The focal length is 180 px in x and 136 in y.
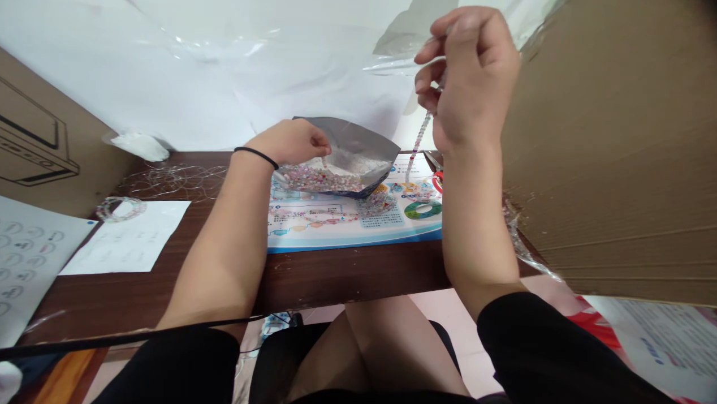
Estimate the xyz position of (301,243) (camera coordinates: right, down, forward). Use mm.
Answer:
(-92, 89, 288)

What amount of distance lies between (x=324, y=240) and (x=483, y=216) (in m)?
0.224

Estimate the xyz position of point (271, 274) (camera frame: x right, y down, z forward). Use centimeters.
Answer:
(-12.6, 13.9, 25.7)

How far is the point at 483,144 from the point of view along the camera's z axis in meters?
0.151

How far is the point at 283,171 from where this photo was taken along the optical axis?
36.0cm

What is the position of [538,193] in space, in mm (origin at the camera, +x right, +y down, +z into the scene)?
(303, -18, 311)

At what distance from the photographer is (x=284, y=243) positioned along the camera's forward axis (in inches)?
11.27

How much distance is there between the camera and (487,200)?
184mm

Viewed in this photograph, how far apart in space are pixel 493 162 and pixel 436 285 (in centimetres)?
24.6

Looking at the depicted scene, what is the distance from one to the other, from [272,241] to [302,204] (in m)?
0.096

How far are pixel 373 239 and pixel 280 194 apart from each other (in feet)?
0.674

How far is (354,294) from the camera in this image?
254 mm

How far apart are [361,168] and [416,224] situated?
0.188 m

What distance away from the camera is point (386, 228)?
32.2cm

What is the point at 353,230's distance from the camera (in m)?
0.313

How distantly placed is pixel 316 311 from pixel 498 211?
930 mm

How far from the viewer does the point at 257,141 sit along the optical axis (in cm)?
18.5

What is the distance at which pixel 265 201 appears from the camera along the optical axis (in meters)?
0.200
